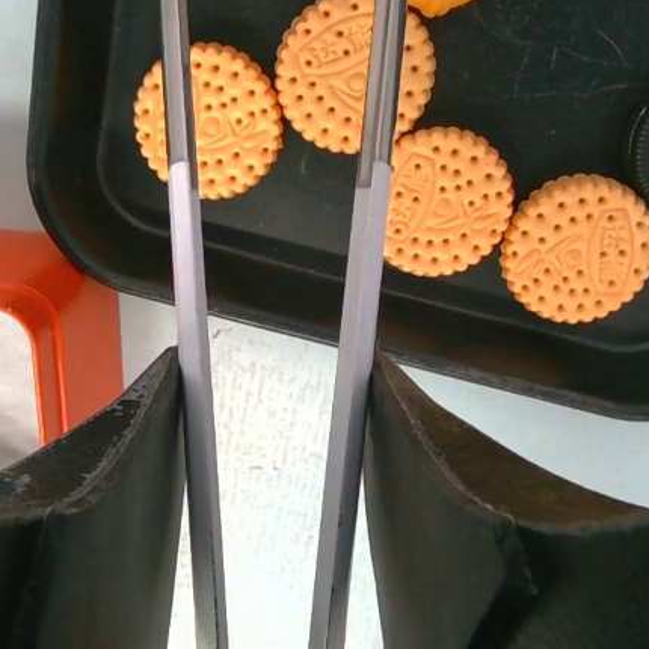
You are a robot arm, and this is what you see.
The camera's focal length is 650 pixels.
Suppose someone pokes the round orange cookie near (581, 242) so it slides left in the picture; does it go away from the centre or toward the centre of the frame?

Toward the centre

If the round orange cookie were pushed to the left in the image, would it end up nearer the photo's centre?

Yes

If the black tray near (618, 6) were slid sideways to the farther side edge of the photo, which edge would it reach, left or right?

Left

